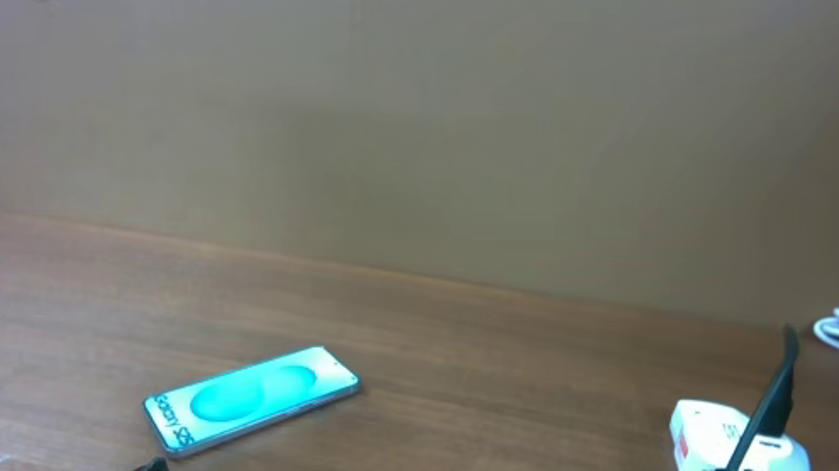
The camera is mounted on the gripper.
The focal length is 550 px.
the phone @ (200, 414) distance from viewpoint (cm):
37.8
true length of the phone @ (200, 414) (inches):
5.6
